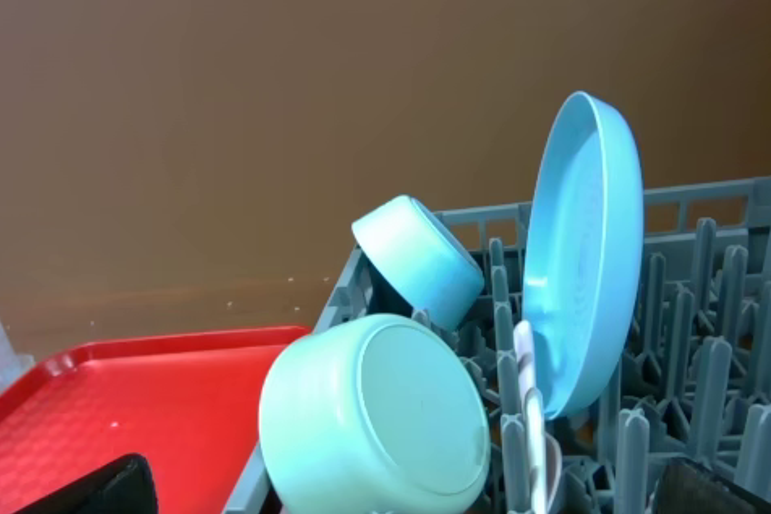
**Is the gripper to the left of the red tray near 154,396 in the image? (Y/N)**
N.

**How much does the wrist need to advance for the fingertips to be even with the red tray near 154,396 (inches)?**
12 in.

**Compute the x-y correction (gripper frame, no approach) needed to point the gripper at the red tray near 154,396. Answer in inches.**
Left 9 in, then down 8 in.

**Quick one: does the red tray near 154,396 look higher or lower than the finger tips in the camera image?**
Higher.

